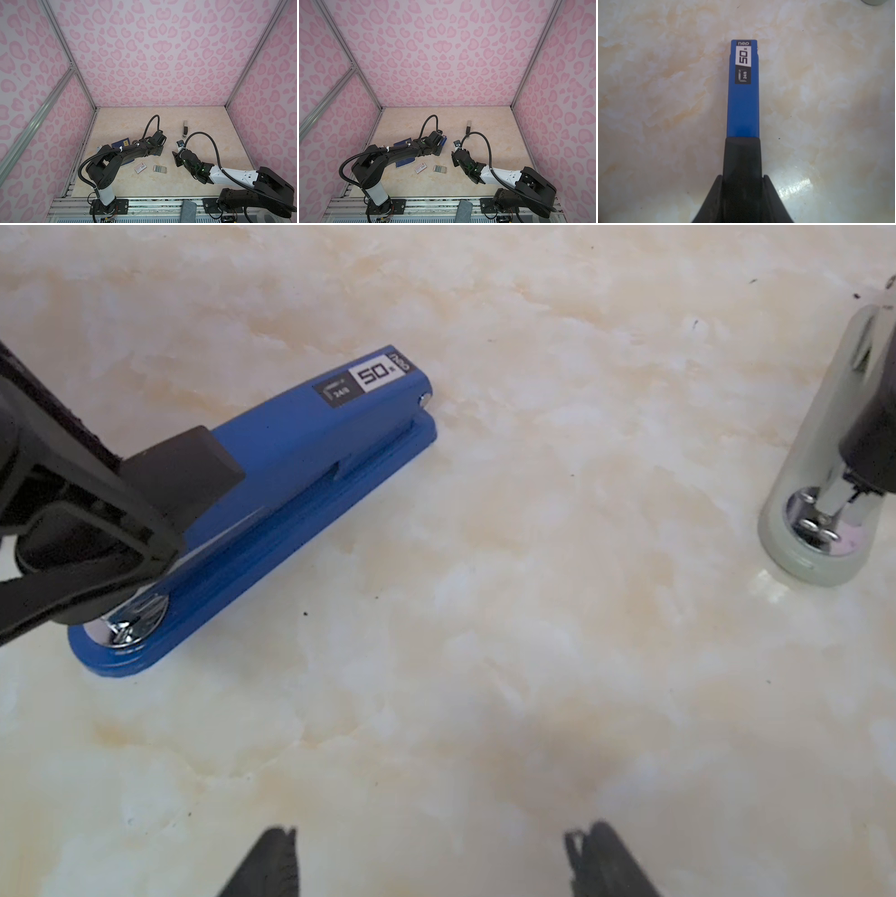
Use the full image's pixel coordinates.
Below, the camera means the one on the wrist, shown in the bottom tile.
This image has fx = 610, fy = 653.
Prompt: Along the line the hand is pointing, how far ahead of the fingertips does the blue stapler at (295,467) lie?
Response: 12.6 cm

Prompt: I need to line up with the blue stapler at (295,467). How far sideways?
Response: left by 4.4 cm

